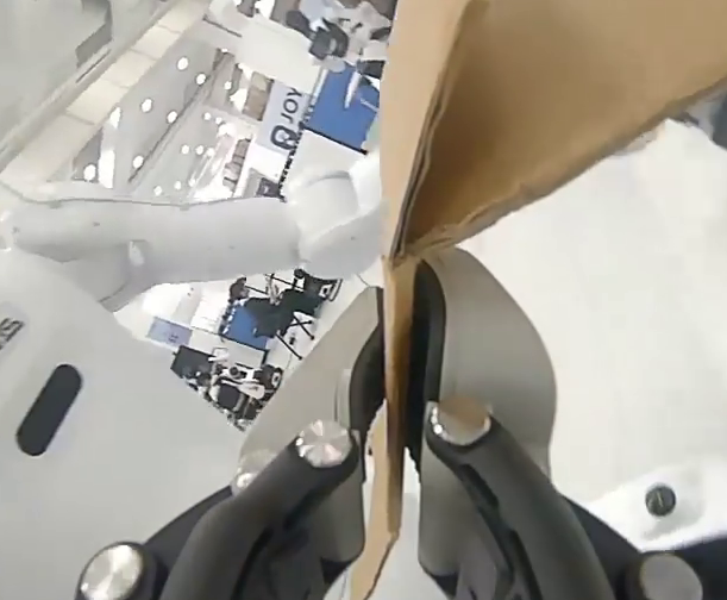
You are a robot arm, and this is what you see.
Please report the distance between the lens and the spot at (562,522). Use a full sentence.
Measured from the camera, the spot at (562,522) is 72 millimeters away.
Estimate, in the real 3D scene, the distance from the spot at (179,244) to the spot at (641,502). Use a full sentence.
The vector from the spot at (179,244) to the spot at (641,502) has a length of 721 millimeters.
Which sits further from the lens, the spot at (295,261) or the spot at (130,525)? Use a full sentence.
When the spot at (130,525) and the spot at (295,261) are compared by camera distance, the farther is the spot at (295,261).
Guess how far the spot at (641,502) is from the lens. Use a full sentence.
Along the camera's viewing axis, the spot at (641,502) is 808 millimeters out.
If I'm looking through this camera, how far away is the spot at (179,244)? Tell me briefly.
The depth at the spot at (179,244) is 622 millimeters.
